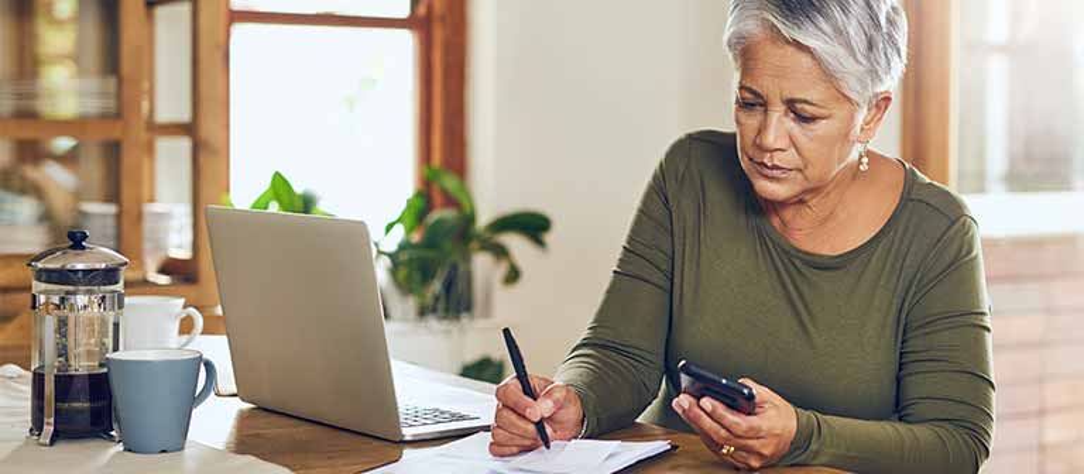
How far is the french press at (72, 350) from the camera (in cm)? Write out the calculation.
Endpoints: (78, 229), (79, 438)
Real size ≈ 23.3 cm
Size in pixels = √((79 − 78)² + (438 − 229)²) = 209 px
Focal length ≈ 1480 px
Depth = focal length × real size ÷ size in pixels = 1480 × 23.3 ÷ 209 = 165.0 cm
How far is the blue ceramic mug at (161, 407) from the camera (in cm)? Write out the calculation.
Endpoints: (108, 381), (217, 381)
Real size ≈ 11.7 cm
Size in pixels = 217 − 108 = 109 px
Depth = focal length × real size ÷ size in pixels = 1480 × 11.7 ÷ 109 = 158.9 cm
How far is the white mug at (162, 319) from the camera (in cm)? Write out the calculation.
Endpoints: (120, 322), (203, 322)
Real size ≈ 11.3 cm
Size in pixels = 203 − 120 = 83 px
Depth = focal length × real size ÷ size in pixels = 1480 × 11.3 ÷ 83 = 201.5 cm
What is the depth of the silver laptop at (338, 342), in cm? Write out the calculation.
Endpoints: (234, 385), (491, 385)
Real size ≈ 31.0 cm
Size in pixels = 491 − 234 = 257 px
Depth = focal length × real size ÷ size in pixels = 1480 × 31.0 ÷ 257 = 178.5 cm
